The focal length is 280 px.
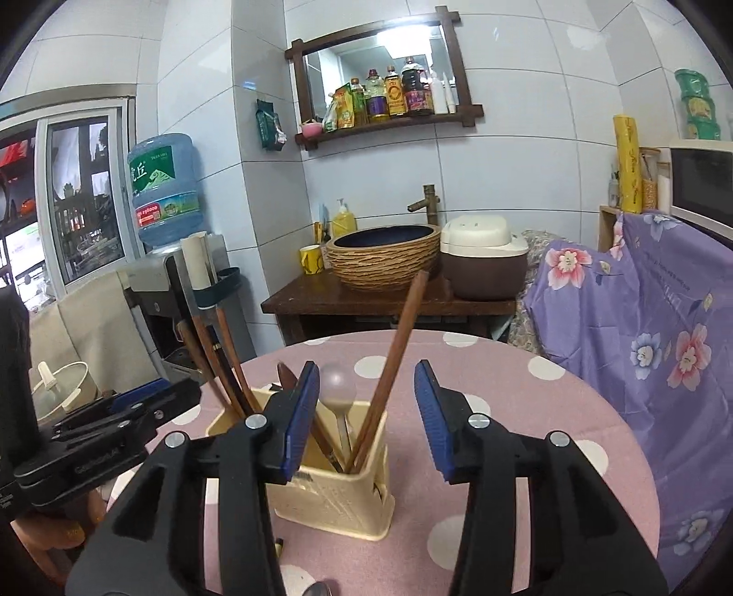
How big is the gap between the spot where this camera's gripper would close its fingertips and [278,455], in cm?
6.6

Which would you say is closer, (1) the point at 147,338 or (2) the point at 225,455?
(2) the point at 225,455

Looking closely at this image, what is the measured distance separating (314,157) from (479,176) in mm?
700

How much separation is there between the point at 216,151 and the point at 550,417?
1152 mm

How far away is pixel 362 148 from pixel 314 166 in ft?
0.76

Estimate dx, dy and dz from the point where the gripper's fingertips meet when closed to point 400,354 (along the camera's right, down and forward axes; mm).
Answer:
(22, 5, 66)

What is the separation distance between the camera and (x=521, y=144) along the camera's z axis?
853 mm

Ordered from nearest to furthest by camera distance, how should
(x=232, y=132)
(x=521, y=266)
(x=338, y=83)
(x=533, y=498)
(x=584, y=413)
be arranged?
(x=533, y=498), (x=584, y=413), (x=521, y=266), (x=232, y=132), (x=338, y=83)

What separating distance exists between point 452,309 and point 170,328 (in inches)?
38.75

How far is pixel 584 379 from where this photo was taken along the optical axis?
1.762 feet

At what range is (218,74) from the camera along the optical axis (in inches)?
26.38

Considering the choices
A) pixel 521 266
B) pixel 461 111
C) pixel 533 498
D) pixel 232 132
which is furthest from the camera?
pixel 461 111

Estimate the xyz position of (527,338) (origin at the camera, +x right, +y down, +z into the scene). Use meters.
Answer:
(0.419, 0.111, 0.648)

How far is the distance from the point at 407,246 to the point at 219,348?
605 mm

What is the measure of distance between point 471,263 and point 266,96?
3.237 ft

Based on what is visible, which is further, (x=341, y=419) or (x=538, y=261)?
(x=538, y=261)

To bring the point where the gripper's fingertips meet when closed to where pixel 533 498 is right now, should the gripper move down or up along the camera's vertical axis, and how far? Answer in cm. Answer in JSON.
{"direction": "down", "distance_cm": 2.5}

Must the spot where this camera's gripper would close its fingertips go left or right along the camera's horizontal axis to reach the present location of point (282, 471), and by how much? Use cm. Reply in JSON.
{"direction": "left", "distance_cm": 2.5}

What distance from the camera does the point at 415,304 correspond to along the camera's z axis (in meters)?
0.19

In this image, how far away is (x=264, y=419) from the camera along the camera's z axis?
0.262 feet

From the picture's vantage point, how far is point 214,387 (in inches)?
8.35

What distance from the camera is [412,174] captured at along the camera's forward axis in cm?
103.8

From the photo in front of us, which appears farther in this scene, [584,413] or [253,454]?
[584,413]

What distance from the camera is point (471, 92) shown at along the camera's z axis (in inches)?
32.48

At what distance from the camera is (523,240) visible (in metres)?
0.66

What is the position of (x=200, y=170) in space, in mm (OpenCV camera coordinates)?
(-624, -472, 846)

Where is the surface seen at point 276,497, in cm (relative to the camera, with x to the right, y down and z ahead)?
(-8.7, 19.3, 21.0)
